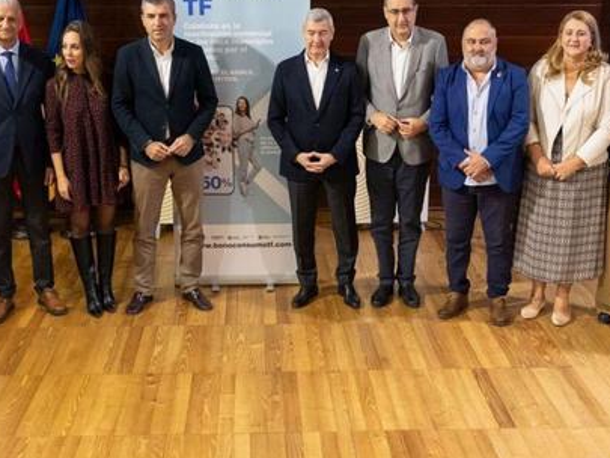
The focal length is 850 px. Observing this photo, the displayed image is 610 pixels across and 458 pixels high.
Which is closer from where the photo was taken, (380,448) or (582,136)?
(380,448)

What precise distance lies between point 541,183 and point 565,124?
35 cm

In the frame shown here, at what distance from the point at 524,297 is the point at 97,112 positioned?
2781mm

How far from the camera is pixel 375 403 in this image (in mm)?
3988

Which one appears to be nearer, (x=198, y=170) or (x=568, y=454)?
(x=568, y=454)

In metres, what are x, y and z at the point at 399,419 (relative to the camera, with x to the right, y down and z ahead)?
(0.42, 0.85, 3.84)

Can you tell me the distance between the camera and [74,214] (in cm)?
476

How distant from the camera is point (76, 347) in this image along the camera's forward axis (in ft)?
15.0

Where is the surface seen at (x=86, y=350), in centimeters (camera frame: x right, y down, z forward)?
(-117, 65, 452)

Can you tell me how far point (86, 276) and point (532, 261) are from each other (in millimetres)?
2562

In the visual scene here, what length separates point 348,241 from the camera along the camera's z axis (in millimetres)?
5033

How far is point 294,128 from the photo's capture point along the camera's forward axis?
4.79 metres

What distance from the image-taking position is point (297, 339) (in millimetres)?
4665

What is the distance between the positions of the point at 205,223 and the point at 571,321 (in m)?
2.24

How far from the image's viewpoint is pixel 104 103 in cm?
459

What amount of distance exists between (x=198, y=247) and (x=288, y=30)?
1.39 meters

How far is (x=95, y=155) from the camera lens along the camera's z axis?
4.65 meters

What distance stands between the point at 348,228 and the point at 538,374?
4.50ft

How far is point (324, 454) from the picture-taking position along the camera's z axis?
11.7 ft

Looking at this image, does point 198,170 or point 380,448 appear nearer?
point 380,448

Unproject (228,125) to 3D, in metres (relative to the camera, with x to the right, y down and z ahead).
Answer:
(-0.46, -0.61, 5.04)
